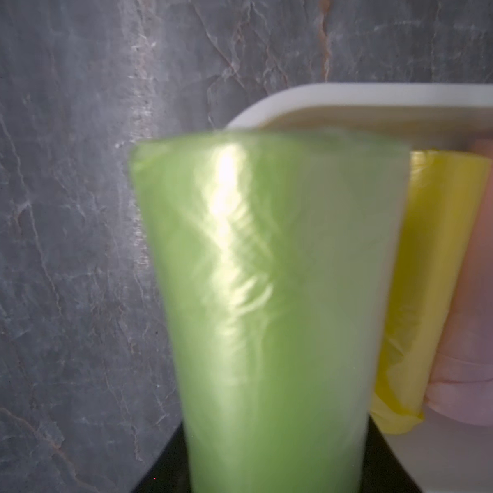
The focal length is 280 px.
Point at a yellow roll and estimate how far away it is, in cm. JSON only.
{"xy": [448, 175], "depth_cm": 9.9}
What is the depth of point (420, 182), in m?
0.101
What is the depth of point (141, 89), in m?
0.143
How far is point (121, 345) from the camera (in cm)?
19.0
